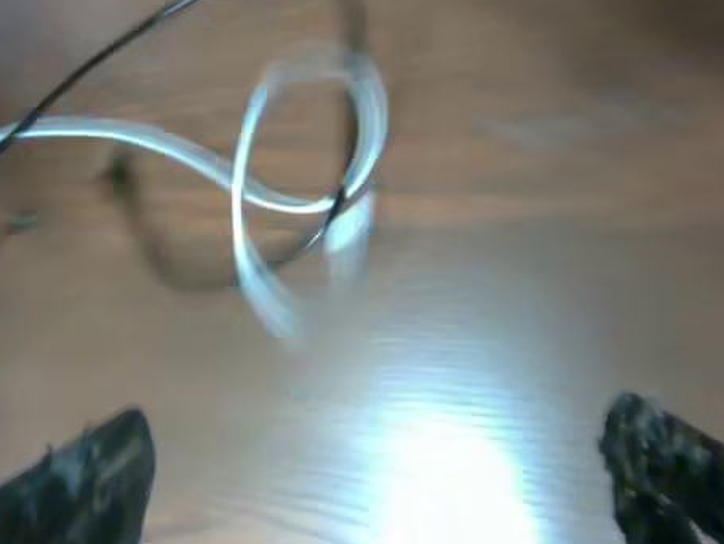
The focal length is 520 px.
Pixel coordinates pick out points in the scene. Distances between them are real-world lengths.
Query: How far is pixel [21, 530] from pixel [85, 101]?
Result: roughly 33.6 cm
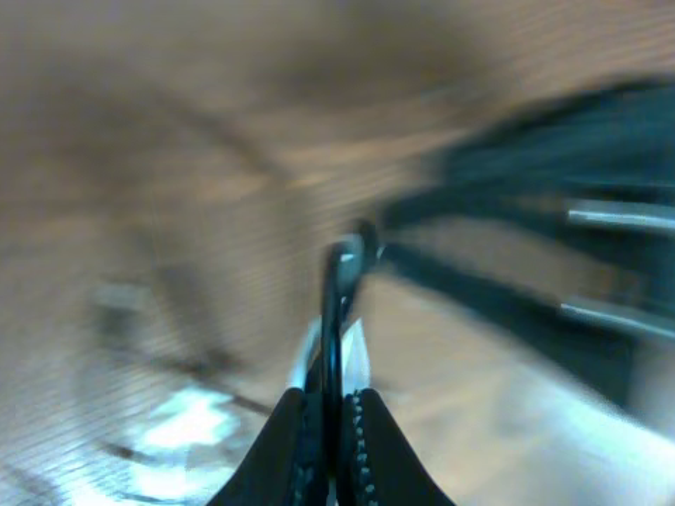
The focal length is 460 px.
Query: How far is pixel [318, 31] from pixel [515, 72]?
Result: roughly 18.6 cm
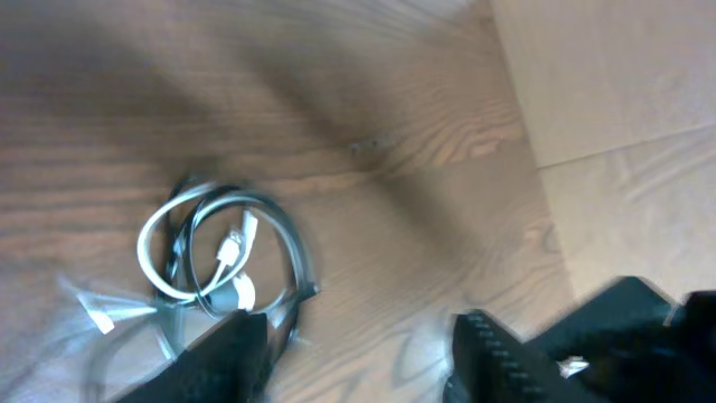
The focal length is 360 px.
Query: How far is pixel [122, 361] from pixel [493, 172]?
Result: roughly 59.1 cm
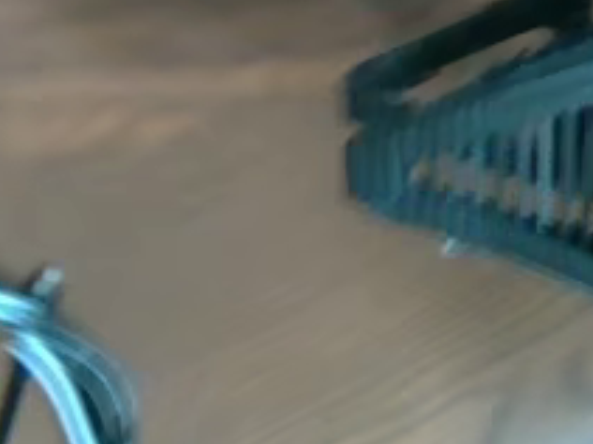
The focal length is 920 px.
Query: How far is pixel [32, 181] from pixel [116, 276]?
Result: roughly 4.7 cm
